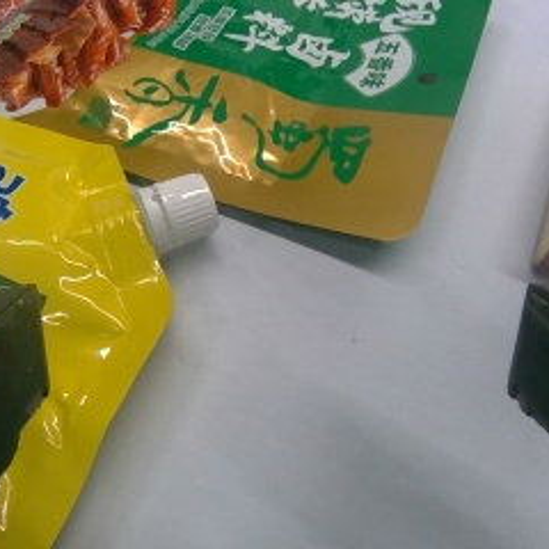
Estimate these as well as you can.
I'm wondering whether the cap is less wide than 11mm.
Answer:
no
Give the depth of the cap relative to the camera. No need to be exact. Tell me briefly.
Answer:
Around 152mm.
